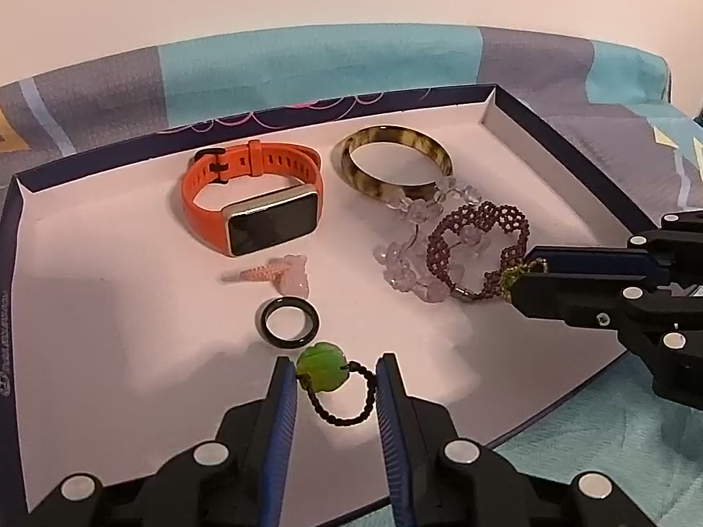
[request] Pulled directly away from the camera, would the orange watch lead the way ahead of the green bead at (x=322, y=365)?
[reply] yes
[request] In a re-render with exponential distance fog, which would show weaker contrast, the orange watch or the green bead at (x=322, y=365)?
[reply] the orange watch
